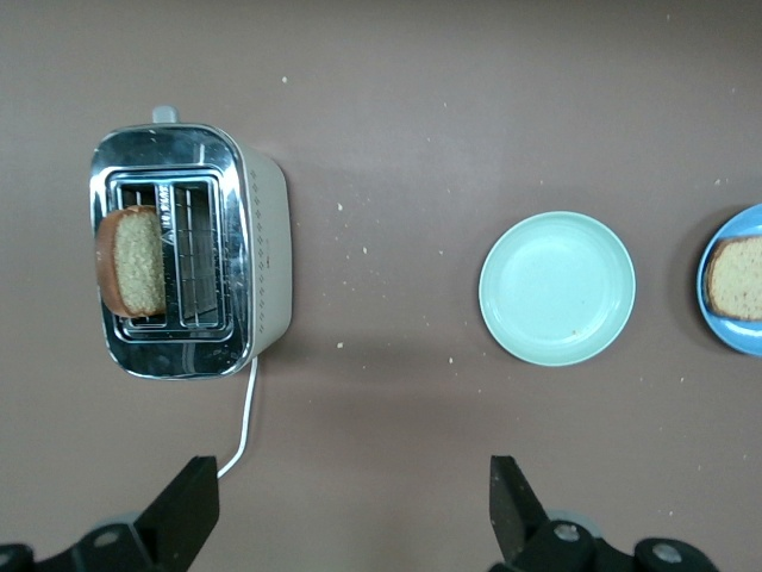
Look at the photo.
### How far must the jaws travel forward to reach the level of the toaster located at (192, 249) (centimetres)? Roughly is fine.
Around 31 centimetres

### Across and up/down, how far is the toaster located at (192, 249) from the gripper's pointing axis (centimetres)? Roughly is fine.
19 centimetres to the left, then 8 centimetres up

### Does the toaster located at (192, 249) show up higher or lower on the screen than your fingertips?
Higher

